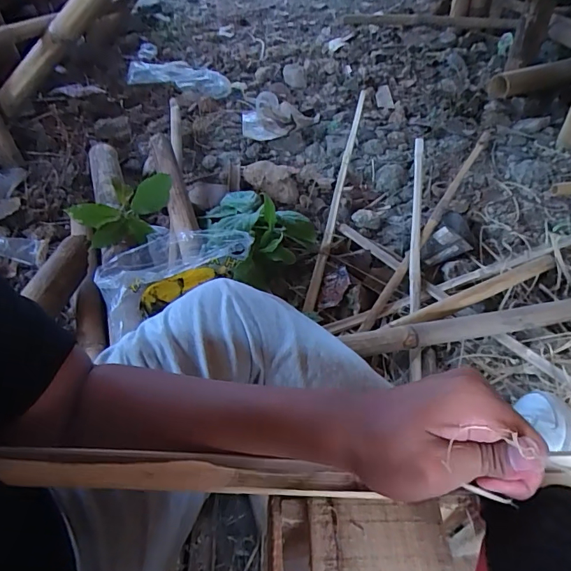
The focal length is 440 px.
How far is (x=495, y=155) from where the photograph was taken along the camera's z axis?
1.300m

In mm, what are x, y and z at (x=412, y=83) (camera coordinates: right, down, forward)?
(496, -790, 1708)

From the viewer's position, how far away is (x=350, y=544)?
0.917ft

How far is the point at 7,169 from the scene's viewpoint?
119.4 cm

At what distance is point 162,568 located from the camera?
47.1 centimetres

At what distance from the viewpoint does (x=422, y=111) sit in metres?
1.533

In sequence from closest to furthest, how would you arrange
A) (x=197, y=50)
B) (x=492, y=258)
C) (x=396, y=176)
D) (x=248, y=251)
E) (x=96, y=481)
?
(x=96, y=481), (x=248, y=251), (x=492, y=258), (x=396, y=176), (x=197, y=50)

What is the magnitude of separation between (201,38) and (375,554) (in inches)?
99.81

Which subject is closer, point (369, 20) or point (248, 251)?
point (248, 251)

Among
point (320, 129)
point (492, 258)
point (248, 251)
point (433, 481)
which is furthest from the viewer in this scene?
point (320, 129)

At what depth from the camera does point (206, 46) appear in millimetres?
2212

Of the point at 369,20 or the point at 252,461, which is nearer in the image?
the point at 252,461

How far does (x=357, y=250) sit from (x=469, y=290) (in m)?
0.278

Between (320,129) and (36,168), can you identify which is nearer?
(36,168)

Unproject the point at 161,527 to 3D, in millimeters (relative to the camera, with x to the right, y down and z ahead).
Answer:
(-138, 269, 487)

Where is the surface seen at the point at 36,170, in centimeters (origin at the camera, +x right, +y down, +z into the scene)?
(-71.4, -32.9, 125.1)

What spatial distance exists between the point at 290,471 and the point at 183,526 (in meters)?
0.270

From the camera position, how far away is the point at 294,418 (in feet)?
0.946

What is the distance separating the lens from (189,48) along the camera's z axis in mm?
2107

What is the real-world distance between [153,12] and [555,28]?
6.441 feet

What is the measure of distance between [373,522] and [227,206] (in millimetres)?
819

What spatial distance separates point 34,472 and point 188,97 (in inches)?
61.43

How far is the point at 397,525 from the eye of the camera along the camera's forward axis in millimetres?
290
